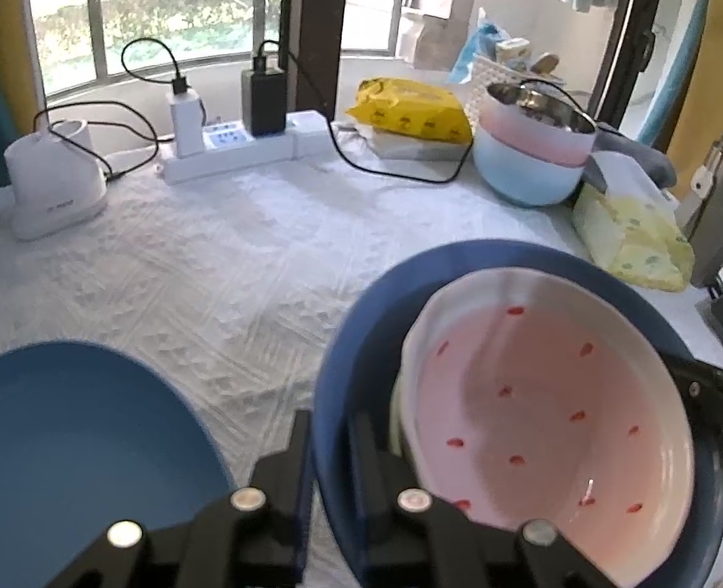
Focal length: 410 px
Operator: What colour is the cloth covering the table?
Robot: White
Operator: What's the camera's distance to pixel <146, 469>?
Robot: 15.4 cm.
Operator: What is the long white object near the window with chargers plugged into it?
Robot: A power strip
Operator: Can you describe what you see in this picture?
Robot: Your gripper is over a table with a white cloth, where a pink bowl with small red marks rests in a larger blue dish beside another blue dish, with chargers, packets and stacked bowls near a window.
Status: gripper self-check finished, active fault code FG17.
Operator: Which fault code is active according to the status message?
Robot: The active fault code is FG17.
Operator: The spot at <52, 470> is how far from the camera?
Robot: 14.3 cm.
